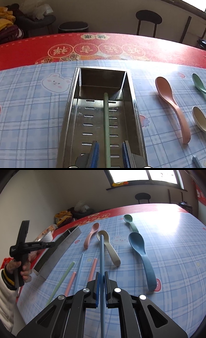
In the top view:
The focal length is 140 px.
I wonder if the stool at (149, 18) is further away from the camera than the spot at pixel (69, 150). Yes.
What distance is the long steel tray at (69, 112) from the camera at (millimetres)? 161
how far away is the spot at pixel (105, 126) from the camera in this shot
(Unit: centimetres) 18.9
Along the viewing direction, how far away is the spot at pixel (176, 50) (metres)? 0.476
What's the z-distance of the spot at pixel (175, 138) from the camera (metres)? 0.187
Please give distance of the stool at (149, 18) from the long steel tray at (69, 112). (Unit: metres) 1.205
